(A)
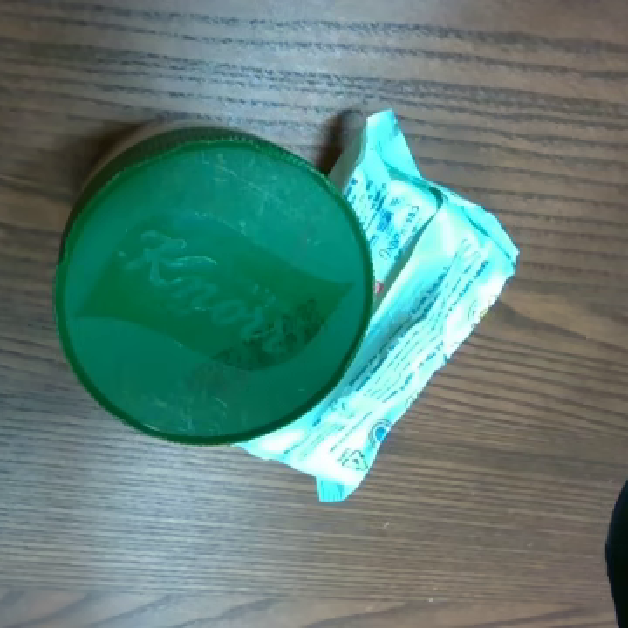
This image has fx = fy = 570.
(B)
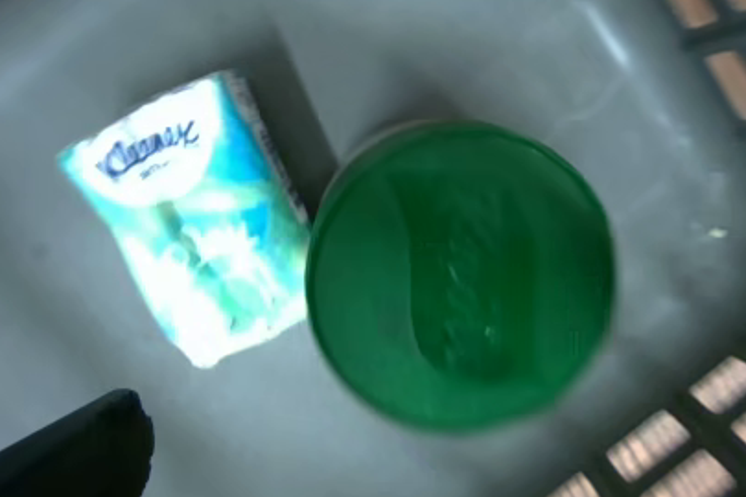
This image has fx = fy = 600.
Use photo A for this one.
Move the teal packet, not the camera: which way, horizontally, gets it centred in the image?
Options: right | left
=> left
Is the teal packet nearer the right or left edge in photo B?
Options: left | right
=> left
